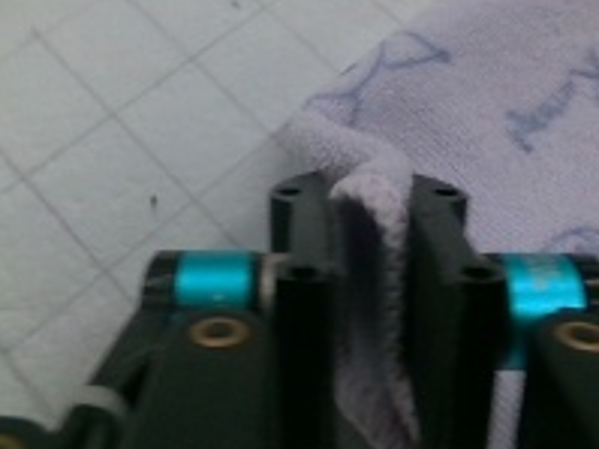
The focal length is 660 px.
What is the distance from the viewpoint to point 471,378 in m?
0.075

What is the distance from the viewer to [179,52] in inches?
5.06

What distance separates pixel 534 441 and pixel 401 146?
52 millimetres

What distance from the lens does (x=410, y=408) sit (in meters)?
0.087

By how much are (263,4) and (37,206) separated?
6.0 centimetres

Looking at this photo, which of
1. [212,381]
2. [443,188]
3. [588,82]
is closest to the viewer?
[212,381]

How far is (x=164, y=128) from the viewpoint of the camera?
0.401 feet

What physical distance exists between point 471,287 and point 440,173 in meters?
0.037

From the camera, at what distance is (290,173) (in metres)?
0.116

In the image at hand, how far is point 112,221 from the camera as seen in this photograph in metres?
0.114

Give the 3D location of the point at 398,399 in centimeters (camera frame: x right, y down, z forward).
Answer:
(1.3, 2.3, 8.8)

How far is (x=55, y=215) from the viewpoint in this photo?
0.373 feet

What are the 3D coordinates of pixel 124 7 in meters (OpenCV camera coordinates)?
(-0.036, -0.044, 0.132)

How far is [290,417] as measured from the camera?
0.078m

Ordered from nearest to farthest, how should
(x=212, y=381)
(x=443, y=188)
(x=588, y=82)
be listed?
(x=212, y=381), (x=443, y=188), (x=588, y=82)

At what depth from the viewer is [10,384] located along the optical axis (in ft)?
0.336

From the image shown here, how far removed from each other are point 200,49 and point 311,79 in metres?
0.023

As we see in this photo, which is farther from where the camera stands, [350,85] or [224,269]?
[350,85]

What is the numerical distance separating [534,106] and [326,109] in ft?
0.121

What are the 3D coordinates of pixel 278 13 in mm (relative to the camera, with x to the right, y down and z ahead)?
(-4, -43, 133)

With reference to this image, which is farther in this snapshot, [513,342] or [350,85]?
[350,85]

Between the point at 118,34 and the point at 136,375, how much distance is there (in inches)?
3.22
